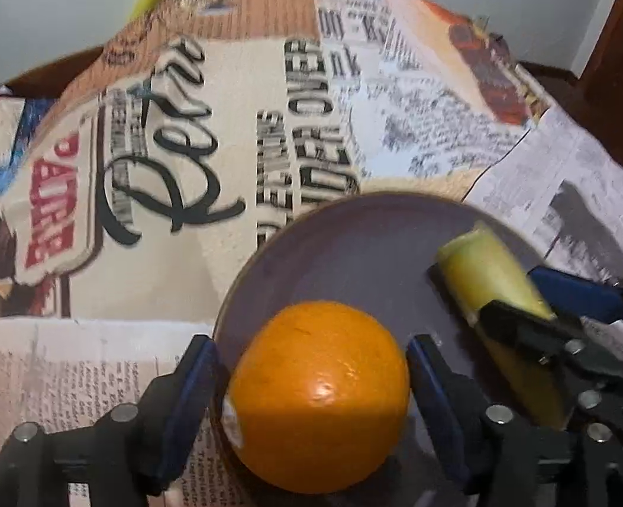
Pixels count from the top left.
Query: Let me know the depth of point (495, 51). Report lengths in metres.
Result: 0.418 meters
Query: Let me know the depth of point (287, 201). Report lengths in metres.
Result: 0.219 meters
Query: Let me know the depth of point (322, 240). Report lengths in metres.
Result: 0.177 meters
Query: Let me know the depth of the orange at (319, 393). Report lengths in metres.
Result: 0.088 meters
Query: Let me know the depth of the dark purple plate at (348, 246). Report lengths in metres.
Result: 0.179 meters
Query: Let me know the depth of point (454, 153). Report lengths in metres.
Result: 0.261 meters
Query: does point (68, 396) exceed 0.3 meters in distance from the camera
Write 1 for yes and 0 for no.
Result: 0
